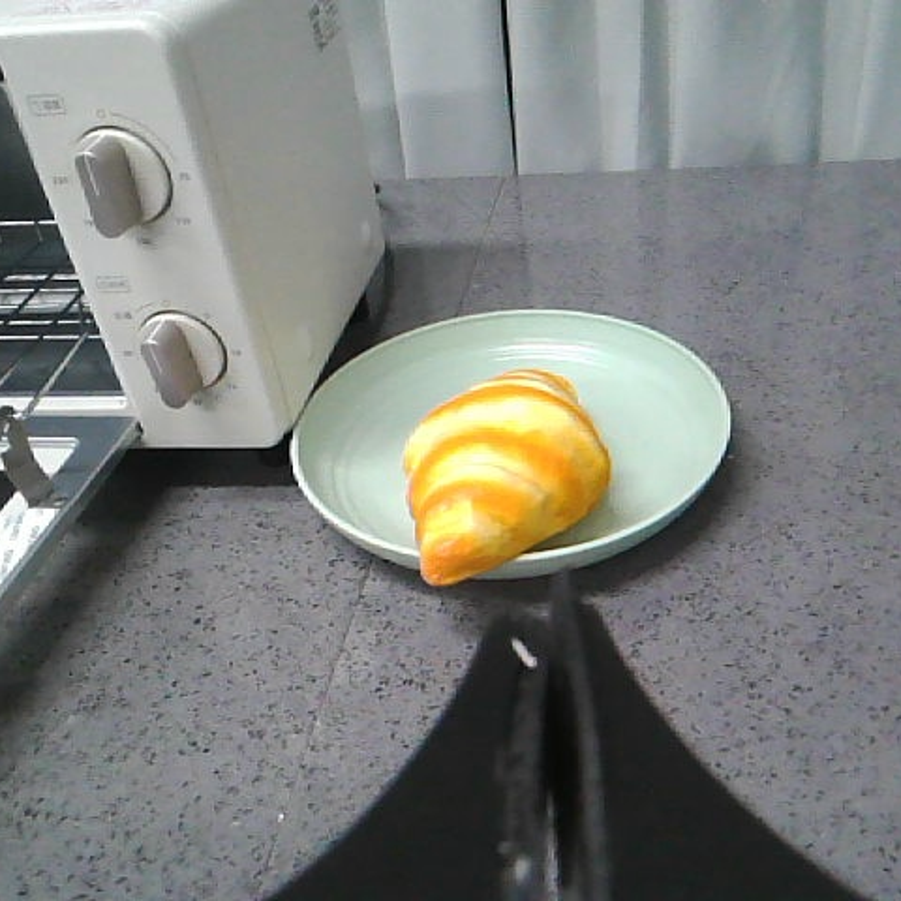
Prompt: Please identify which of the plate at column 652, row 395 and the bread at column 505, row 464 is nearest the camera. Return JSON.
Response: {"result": "bread"}

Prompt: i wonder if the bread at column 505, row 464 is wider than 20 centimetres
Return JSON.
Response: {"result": false}

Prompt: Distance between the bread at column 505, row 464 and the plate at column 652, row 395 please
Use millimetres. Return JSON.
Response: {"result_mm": 137}

